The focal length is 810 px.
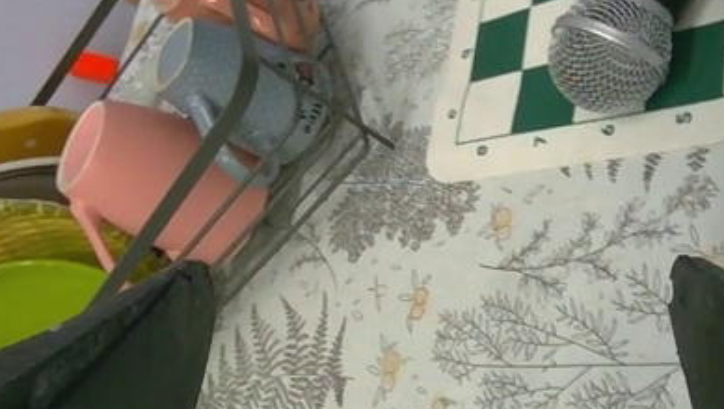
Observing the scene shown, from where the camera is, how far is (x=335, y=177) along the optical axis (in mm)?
461

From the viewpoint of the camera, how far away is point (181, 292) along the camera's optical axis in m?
0.13

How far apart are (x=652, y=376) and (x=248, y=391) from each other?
274 mm

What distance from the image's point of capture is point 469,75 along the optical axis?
1.420 ft

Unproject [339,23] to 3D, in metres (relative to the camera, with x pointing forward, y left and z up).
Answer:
(0.560, 0.014, 0.126)

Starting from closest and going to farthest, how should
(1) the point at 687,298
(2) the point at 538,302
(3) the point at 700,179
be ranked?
(1) the point at 687,298 → (3) the point at 700,179 → (2) the point at 538,302

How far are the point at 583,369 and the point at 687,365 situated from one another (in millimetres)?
194

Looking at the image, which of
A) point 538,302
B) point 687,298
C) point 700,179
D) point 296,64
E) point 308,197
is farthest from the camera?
point 308,197

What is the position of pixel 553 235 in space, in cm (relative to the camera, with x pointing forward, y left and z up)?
(35.7, -8.7, -1.4)

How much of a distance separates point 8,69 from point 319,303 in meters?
0.60

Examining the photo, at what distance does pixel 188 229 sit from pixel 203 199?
2.1cm

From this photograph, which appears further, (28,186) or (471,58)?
(28,186)

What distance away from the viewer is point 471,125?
418mm

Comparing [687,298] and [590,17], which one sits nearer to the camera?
[687,298]

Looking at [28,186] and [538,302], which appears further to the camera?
[28,186]

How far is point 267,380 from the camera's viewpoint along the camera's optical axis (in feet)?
1.61

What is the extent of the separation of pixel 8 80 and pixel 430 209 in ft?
2.13

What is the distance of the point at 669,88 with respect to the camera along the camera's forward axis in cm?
33.0

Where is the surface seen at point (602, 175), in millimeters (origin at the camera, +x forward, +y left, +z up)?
(346, -106, 13)

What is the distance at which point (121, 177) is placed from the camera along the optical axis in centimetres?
46.5

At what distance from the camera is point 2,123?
1.773ft

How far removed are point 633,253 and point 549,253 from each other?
0.04 metres

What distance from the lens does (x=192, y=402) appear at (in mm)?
142
